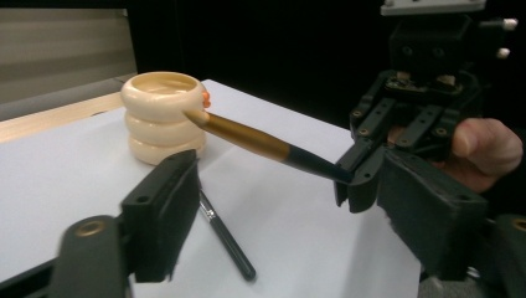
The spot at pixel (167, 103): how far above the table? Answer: 91 mm.
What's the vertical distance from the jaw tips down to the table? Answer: 162 mm.
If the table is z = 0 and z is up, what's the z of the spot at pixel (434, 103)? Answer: 173 mm.
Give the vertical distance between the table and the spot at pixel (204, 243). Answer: 0 mm.
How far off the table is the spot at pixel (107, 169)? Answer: 0 mm.
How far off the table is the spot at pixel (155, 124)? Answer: 63 mm.
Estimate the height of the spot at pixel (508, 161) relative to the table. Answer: 139 mm.
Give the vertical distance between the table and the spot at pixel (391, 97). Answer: 166 mm.
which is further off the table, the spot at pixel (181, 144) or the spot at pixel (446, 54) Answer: The spot at pixel (446, 54).
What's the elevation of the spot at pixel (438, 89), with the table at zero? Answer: 182 mm.
